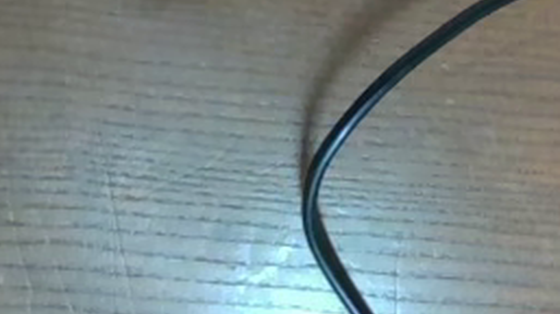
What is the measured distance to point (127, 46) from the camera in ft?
0.671

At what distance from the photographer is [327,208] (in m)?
0.220

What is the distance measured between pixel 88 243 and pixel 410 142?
0.336 feet

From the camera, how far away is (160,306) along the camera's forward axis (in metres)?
0.228

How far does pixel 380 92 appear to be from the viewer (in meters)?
0.209

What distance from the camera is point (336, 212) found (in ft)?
0.722

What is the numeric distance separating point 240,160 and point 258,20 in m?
0.042

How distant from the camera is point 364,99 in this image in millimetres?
209

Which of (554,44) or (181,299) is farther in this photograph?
(181,299)

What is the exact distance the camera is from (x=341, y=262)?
0.738ft

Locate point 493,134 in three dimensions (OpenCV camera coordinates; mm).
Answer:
(66, -7, 214)

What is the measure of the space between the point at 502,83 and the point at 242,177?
0.274 feet

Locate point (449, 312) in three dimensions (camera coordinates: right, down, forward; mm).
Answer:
(57, 52, 231)

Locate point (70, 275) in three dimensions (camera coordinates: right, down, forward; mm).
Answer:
(-63, 36, 225)

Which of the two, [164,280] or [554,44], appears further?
[164,280]

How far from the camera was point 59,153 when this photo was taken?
21.3 centimetres

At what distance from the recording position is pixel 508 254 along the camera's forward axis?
0.225 m

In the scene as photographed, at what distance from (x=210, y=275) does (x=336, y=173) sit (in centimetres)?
5.1

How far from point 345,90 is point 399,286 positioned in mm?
67

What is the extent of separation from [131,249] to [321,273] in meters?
0.059
